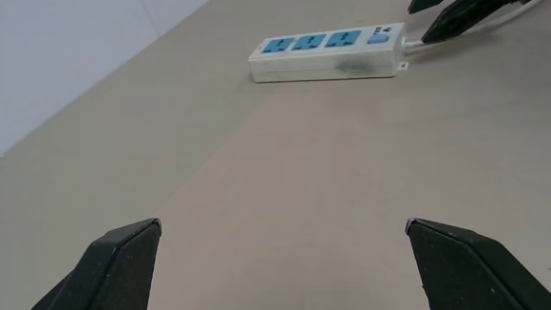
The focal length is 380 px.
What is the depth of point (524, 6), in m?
0.37
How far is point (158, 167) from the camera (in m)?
0.40
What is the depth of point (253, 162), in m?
0.35
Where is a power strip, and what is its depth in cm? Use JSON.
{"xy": [368, 50], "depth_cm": 36.9}
